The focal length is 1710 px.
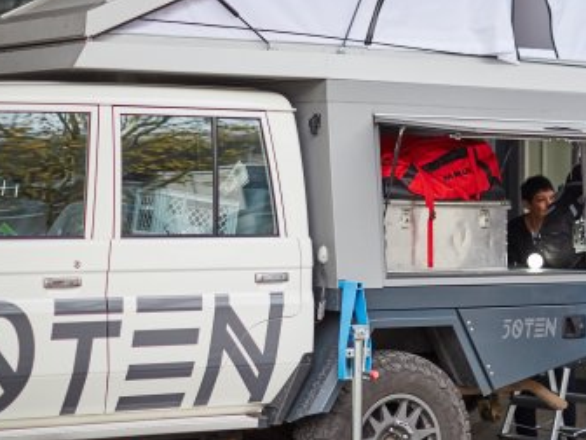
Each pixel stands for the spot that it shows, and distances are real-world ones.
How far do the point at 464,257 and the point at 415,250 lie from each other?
302 mm

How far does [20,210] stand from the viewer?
7514mm

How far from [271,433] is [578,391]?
4.89 meters

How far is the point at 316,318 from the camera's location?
26.6ft

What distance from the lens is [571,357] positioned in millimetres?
8816

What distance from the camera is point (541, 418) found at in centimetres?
1169

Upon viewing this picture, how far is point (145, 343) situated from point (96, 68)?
4.06 ft

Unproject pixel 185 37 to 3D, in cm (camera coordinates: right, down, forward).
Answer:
(-49, -84, 788)

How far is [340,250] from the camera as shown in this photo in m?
8.05

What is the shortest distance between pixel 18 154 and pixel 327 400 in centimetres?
183

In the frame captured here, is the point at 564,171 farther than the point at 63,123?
Yes

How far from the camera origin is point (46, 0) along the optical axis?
28.1ft

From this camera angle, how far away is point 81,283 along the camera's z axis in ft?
24.6

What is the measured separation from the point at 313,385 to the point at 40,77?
76.0 inches

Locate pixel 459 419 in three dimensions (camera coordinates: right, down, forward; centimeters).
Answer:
(82, 98, 837)

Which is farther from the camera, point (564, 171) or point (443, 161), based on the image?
point (564, 171)

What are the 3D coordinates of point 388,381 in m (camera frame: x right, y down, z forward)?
(0.45, 0.77, 8.18)

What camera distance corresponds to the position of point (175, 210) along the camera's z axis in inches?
308

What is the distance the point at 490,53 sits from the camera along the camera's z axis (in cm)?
866

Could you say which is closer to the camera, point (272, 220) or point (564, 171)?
point (272, 220)

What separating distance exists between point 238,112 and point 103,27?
2.56 feet
